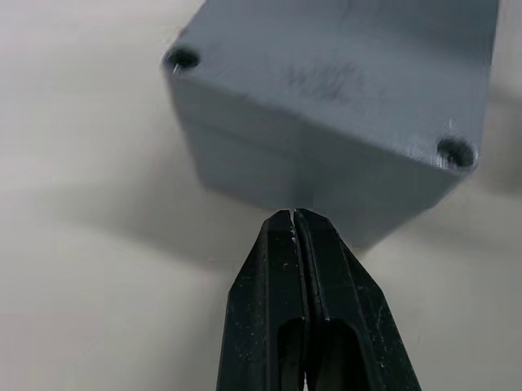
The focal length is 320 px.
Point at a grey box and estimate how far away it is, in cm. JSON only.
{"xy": [339, 109], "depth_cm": 6.9}
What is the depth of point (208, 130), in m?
0.085
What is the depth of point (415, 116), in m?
0.070
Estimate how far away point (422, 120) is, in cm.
7.0
